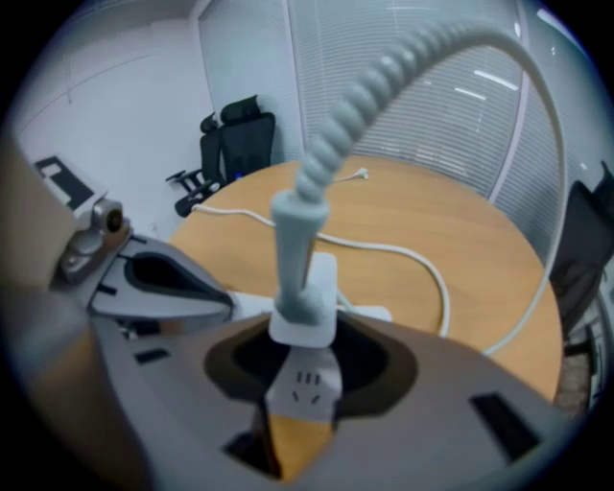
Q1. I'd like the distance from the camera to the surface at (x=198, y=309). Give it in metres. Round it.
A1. 0.08 m

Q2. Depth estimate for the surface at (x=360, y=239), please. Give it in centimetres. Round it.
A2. 22 cm

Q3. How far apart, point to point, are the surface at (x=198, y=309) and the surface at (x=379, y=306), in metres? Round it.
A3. 0.16 m

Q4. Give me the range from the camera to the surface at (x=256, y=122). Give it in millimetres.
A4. 788 mm

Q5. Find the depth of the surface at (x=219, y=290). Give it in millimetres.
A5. 108 mm

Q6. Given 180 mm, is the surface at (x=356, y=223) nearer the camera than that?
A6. no

